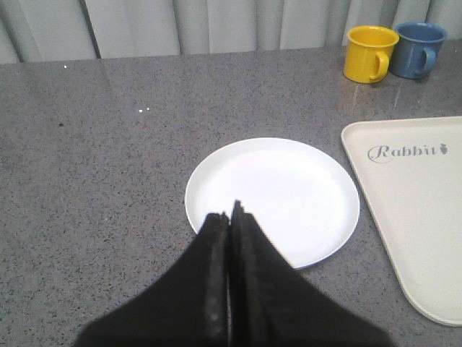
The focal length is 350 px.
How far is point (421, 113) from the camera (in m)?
0.507
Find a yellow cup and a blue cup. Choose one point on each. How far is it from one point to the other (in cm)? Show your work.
Yellow cup: pixel (371, 43), depth ≈ 57.4 cm
Blue cup: pixel (417, 47), depth ≈ 53.8 cm
Gap across the image ≈ 5.8 cm
Depth gap = 57.4 - 53.8 = 3.6 cm
Total distance = √(gap across the image² + depth gap²) = √(5.8² + 3.6²) = 6.8 cm
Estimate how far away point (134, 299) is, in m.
0.068
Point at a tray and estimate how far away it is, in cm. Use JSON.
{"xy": [406, 160], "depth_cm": 43.1}
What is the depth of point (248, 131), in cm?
49.9
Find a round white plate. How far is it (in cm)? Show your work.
Pixel: (297, 191)
Edge pixels: (196, 168), (355, 225)
Apparent size = √((355 - 196)² + (225 - 168)²) = 169 px
Physical size ≈ 18.6 cm
Depth = focal length × physical size / apparent size = 350 × 18.6 / 169 = 38.5 cm
